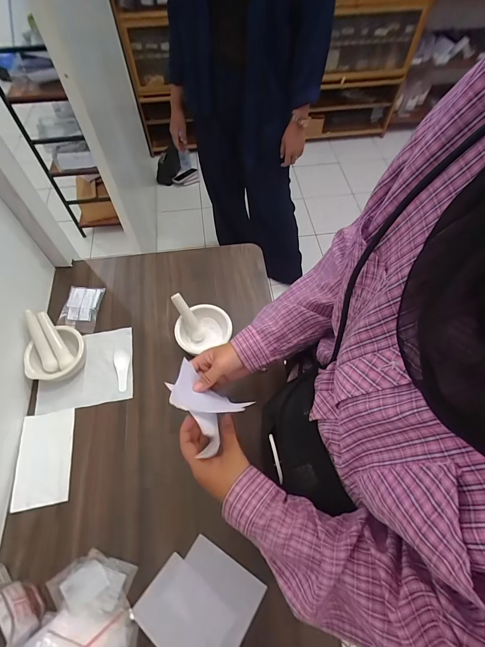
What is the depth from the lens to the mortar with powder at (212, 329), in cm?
58.6
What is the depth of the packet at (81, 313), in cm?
63.3
